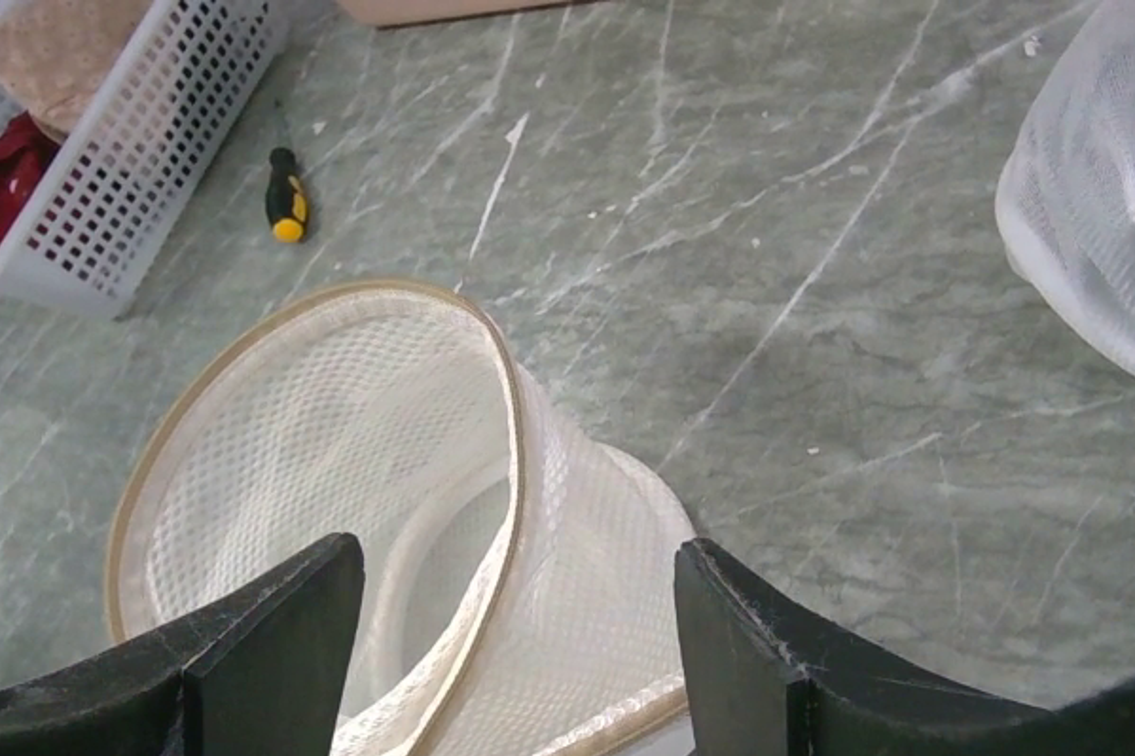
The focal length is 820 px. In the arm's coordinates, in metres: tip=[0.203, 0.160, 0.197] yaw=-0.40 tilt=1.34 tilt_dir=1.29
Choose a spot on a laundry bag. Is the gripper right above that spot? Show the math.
Laundry bag: at (364, 425)
Spot straight below the gripper: (777, 696)
Gap right in the picture ≈ -0.120 m
Gap up in the picture ≈ 0.095 m
Picture right, in the arm's axes = (cos(yaw), sin(yaw)) = (cos(-0.40), sin(-0.40)) = (0.921, -0.389)
Picture up, in the arm's axes = (-sin(yaw), cos(yaw)) = (0.389, 0.921)
Move = gap right · picture right + gap up · picture up = -0.120 · (0.921, -0.389) + 0.095 · (0.389, 0.921) = (-0.074, 0.134) m
Target = tip + move = (0.203, 0.160) + (-0.074, 0.134) = (0.129, 0.294) m
Distance to move = √((-0.074)² + 0.134²) = 0.153 m
Lined up (within 0.02 m)? 0.153 ≥ 0.02, so no
